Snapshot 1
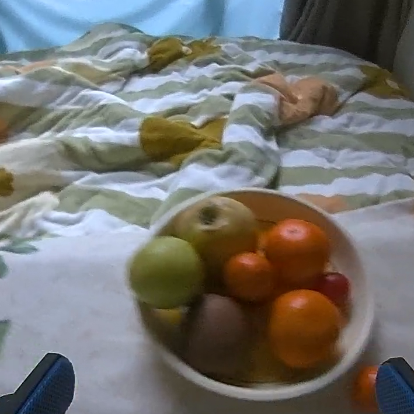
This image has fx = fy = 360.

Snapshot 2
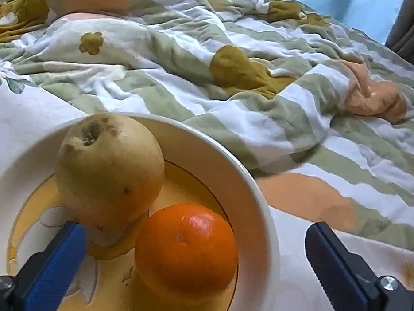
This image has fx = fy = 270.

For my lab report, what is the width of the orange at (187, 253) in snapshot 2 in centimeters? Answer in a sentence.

Measured across, the orange at (187, 253) in snapshot 2 comes to 5.6 centimeters.

